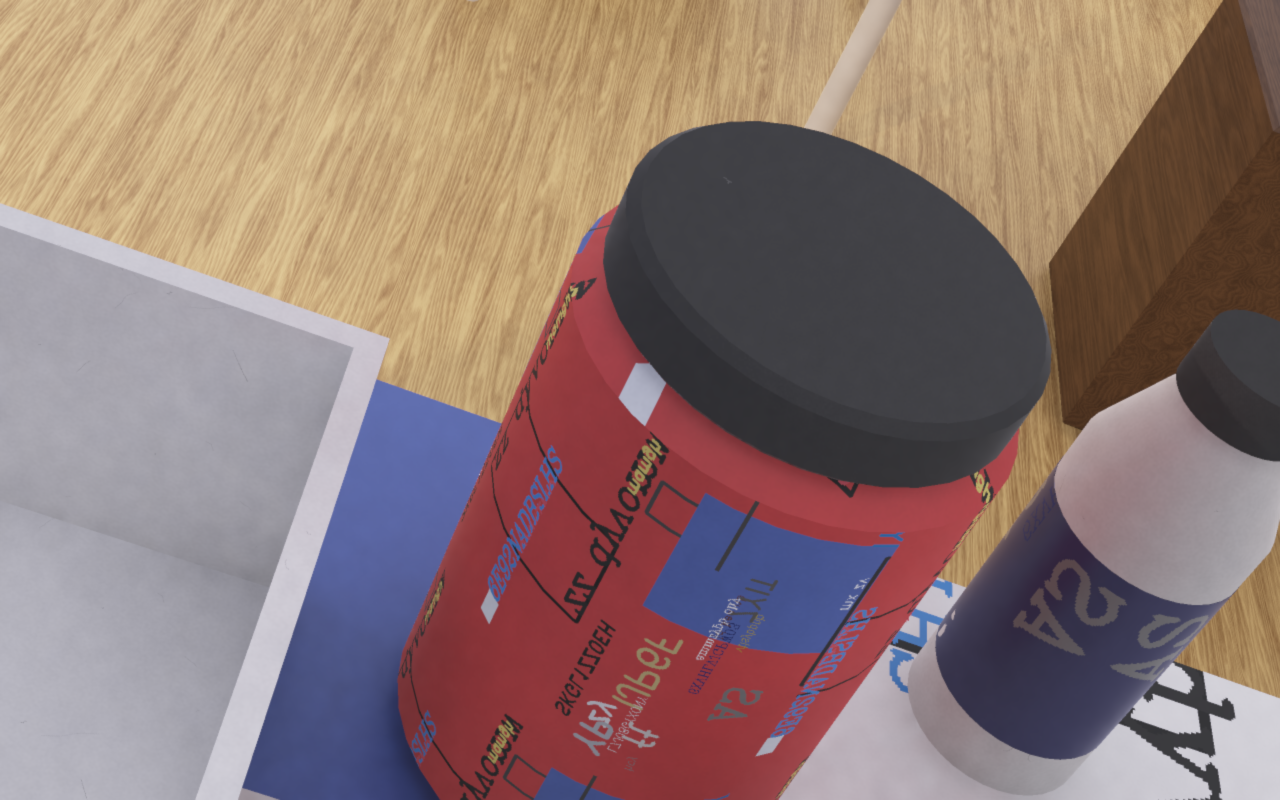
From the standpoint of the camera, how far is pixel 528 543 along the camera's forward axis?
1.059 ft

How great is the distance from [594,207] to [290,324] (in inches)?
53.20

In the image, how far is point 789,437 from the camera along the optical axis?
0.934 feet

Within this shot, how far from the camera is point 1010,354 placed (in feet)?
1.01

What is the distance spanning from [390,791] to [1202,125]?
140.5cm

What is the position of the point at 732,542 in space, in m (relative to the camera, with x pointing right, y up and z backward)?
(0.015, -0.023, -0.296)

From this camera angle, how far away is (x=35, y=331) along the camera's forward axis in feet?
1.15

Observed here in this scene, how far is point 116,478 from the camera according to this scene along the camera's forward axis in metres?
0.37

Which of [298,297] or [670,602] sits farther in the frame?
[298,297]

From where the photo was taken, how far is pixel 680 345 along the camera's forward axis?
287 mm

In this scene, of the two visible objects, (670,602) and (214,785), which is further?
(670,602)

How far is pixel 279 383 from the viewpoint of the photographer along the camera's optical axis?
353 mm

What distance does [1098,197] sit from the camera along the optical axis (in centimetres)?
181.4

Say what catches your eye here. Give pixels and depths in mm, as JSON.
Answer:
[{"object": "jar", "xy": [722, 476], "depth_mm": 290}]

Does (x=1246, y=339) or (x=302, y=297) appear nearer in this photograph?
(x=1246, y=339)

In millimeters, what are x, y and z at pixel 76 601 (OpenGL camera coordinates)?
(-113, -40, -371)

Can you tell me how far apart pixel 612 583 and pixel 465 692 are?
53 mm

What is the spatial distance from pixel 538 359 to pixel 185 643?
0.11 m
